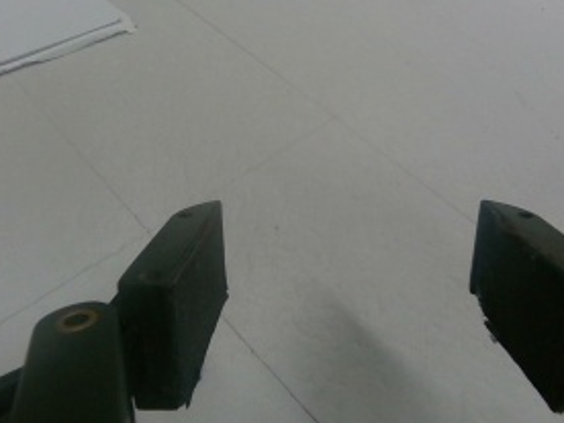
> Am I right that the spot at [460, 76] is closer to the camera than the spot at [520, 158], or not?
no
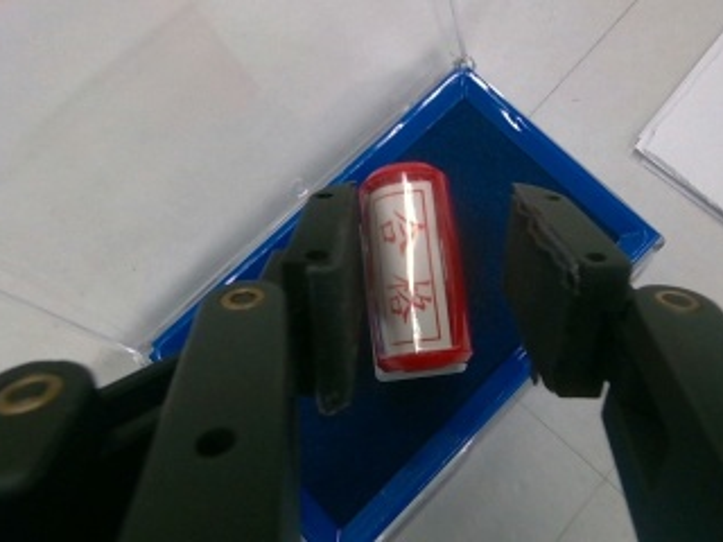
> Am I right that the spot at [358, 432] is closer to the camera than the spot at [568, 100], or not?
yes
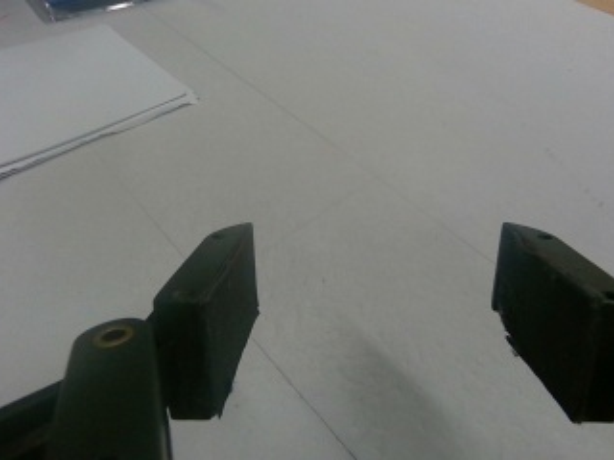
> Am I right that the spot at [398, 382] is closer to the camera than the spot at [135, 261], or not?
yes
